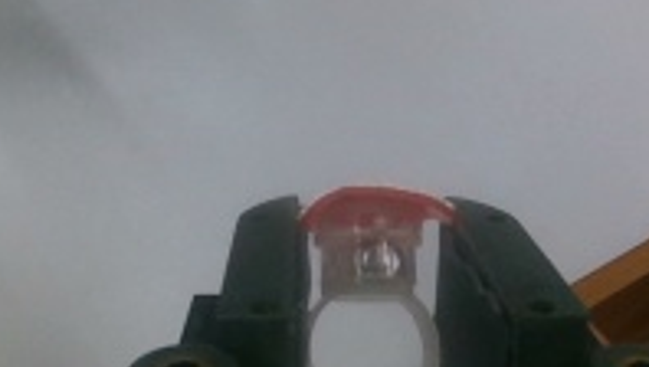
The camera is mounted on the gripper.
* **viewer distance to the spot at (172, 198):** 24 cm
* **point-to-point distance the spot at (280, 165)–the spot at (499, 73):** 9 cm
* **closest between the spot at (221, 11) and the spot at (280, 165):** The spot at (280, 165)
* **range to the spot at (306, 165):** 25 cm
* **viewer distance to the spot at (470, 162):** 24 cm
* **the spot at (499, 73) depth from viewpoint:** 28 cm
